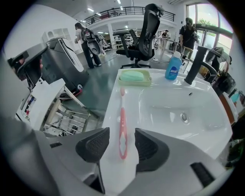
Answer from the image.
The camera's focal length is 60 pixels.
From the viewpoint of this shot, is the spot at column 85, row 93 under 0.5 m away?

No.

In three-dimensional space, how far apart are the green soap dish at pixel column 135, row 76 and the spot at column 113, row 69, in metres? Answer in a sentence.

The distance is about 1.374 m.

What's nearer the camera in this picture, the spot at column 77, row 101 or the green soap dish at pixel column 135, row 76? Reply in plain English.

The green soap dish at pixel column 135, row 76, by the look of it.

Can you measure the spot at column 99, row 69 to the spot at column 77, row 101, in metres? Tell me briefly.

Estimated: 1.284 m.

